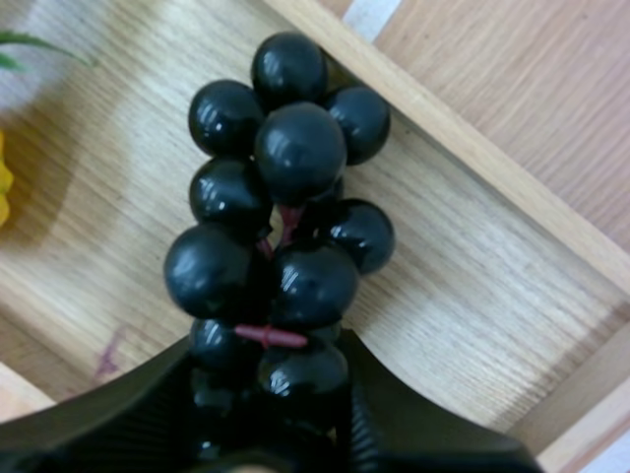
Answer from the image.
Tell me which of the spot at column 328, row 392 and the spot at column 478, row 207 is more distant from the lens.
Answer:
spot at column 478, row 207
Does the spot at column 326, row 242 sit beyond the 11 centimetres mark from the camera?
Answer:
No
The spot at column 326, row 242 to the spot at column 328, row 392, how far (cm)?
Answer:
3
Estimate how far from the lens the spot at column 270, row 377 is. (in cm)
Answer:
8
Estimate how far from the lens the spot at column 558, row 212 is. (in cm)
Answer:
10
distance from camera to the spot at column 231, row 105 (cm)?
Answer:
9
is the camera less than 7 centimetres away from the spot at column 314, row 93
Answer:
No
